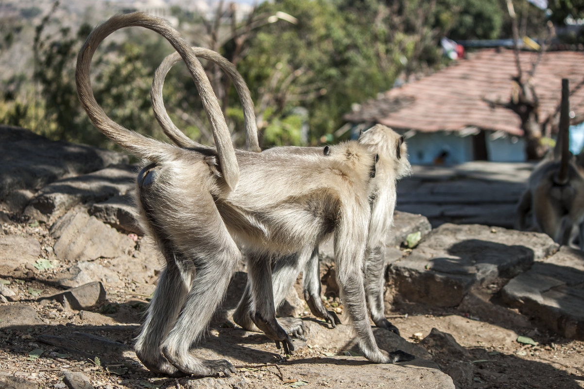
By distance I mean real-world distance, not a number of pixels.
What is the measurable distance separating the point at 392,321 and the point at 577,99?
13792 mm

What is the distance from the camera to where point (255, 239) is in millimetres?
3424

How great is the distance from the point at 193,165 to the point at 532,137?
12.0 metres

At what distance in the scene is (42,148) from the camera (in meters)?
6.23

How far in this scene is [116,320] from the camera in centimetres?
395

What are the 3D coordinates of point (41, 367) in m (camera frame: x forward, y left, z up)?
(2.87, 1.31, -0.90)

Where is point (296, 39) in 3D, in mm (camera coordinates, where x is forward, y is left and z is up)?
(27375, -206, 7739)

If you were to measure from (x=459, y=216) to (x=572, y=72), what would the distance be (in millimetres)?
12025

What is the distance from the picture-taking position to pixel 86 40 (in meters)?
2.87

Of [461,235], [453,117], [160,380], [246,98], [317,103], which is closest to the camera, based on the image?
[160,380]

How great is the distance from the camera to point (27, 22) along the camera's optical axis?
15523mm

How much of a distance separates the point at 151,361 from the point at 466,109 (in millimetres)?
15417

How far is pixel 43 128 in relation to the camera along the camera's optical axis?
9141 millimetres

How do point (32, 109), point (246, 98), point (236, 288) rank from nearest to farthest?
1. point (246, 98)
2. point (236, 288)
3. point (32, 109)

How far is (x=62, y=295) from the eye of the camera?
13.0 ft

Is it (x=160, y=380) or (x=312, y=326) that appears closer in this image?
(x=160, y=380)

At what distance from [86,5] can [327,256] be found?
2050 centimetres

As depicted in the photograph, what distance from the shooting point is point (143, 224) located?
313 cm

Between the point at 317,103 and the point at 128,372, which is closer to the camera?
the point at 128,372

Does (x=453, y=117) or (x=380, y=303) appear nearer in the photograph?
(x=380, y=303)

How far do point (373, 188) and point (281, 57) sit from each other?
15.5 m

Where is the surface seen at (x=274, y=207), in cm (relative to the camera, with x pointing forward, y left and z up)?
(325, 10, -8)

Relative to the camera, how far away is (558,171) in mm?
7121
